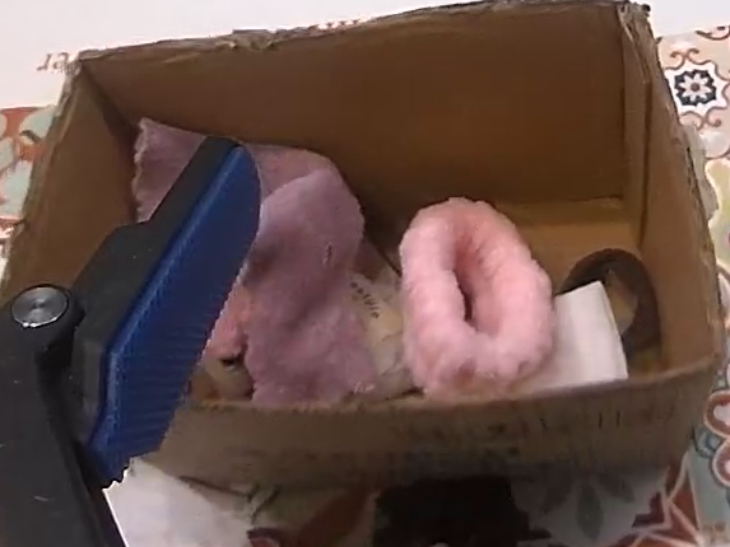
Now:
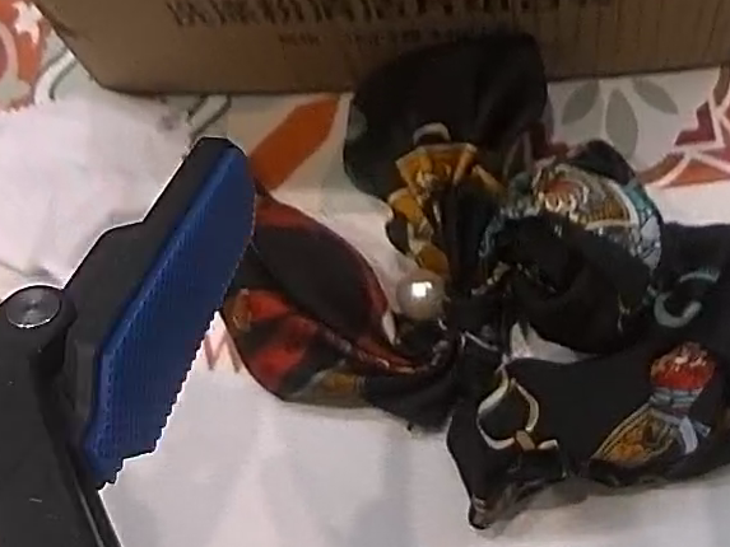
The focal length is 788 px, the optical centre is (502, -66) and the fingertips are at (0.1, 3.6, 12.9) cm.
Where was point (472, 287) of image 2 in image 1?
out of view
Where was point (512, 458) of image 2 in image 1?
out of view
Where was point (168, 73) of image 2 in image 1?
[227, 471]
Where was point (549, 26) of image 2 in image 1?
[525, 457]
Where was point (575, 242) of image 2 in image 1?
out of view
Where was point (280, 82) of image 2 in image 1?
[318, 481]
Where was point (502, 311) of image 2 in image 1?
out of view
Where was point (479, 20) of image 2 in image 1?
[468, 453]
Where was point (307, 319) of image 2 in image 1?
out of view
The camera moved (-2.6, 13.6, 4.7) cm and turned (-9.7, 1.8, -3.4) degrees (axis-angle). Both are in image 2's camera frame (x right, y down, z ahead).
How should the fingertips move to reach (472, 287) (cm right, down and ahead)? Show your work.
Same point in image 1: out of view, so can't triangulate
Depth ~ 20.7 cm
Right of the camera ~ -0.9 cm
Down from the camera ~ 10.0 cm
Offset = (right, down, depth) - fingertips = (-0.9, 10.0, 20.7) - (0.1, 3.6, 12.9) = (-1.0, 6.4, 7.8) cm
Between the fingers? no
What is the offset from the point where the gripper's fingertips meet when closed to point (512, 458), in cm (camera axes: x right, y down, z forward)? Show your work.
Same point in image 1: out of view, so can't triangulate
Depth ~ 16.2 cm
Right of the camera ~ 0.3 cm
Down from the camera ~ 12.9 cm
Offset = (right, down, depth) - fingertips = (0.3, 12.9, 16.2) - (0.1, 3.6, 12.9) = (0.2, 9.3, 3.3) cm
Between the fingers? no
